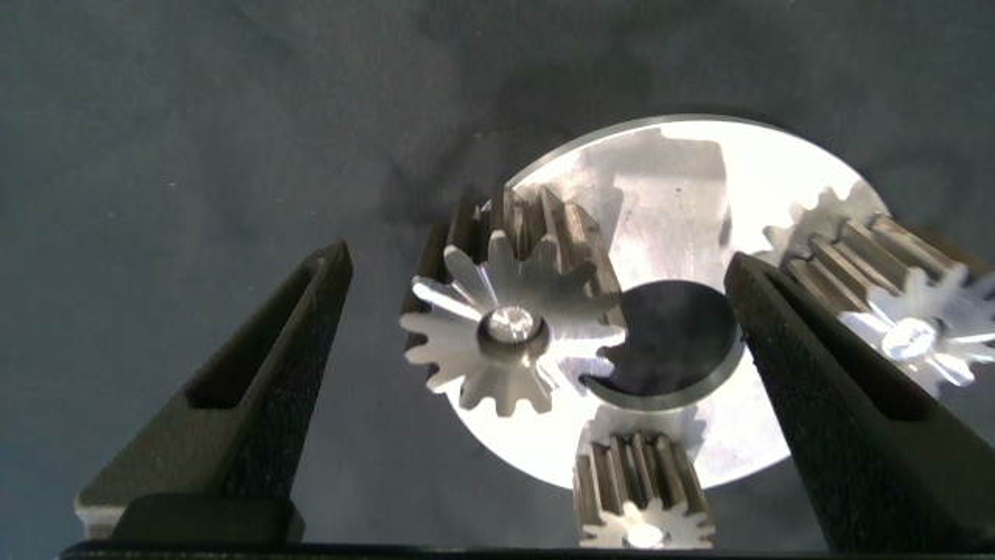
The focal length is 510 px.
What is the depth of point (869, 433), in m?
0.07
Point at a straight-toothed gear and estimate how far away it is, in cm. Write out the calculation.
Pixel: (641, 506)
Edge pixels: (574, 490), (701, 490)
Apparent size = 701 - 574 = 127 px
Physical size: about 4.0 cm
Depth = focal length * physical size / apparent size = 510 * 4.0 / 127 = 16.1 cm
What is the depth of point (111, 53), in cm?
12.0
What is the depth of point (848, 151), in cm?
12.7
